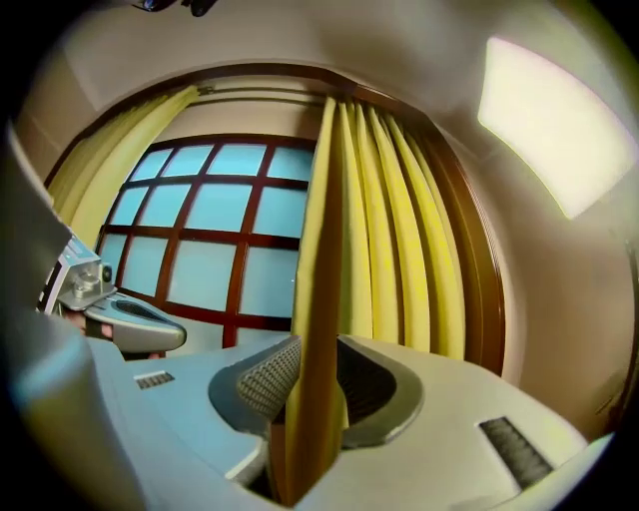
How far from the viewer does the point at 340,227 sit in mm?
386

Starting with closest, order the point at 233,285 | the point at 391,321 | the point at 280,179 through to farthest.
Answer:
the point at 391,321
the point at 233,285
the point at 280,179

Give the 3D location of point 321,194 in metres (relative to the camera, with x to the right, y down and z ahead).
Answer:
(0.001, -0.168, 0.400)

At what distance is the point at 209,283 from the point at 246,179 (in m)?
0.420

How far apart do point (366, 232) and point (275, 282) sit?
0.305 m

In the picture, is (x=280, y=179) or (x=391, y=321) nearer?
(x=391, y=321)

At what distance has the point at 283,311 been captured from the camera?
1.395 feet

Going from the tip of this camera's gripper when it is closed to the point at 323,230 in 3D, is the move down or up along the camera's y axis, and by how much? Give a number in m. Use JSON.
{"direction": "up", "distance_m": 0.116}

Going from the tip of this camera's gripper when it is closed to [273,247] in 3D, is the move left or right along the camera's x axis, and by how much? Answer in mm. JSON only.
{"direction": "left", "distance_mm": 152}

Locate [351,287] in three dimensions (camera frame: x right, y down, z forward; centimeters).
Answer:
(5.3, 5.9, 25.9)

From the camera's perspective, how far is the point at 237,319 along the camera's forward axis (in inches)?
15.35

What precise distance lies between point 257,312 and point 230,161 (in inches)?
25.31

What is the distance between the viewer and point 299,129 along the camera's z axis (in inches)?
26.44

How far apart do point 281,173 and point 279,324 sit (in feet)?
1.877

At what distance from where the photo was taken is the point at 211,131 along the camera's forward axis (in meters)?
0.576

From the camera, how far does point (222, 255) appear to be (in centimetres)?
43.5

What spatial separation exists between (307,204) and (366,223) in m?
0.167

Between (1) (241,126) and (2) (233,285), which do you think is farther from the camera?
(1) (241,126)

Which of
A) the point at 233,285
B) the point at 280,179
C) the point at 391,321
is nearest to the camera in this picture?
the point at 391,321

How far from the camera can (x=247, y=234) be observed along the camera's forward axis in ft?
1.548

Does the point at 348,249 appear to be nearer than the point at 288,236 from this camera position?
Yes

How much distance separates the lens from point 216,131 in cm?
58.2

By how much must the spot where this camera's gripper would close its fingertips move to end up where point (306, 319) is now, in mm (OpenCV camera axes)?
(-28, 92, 211)

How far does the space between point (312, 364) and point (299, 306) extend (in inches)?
5.26

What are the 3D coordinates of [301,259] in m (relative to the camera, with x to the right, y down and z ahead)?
(-0.049, 0.013, 0.354)

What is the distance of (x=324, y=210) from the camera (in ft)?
1.293

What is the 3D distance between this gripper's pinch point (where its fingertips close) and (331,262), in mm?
255
